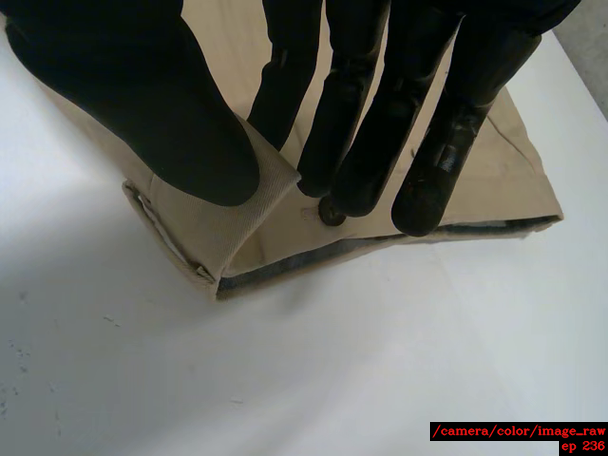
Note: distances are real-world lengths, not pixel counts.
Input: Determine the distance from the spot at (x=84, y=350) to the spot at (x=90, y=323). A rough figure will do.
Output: 1 centimeter
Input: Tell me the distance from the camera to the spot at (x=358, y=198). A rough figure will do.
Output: 13 centimeters
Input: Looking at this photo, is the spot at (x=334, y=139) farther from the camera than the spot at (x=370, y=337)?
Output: No
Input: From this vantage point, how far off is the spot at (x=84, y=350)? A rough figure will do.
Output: 14 centimeters
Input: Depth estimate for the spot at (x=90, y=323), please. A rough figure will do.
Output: 15 centimeters
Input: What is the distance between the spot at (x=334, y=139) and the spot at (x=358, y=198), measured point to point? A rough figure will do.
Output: 3 centimeters
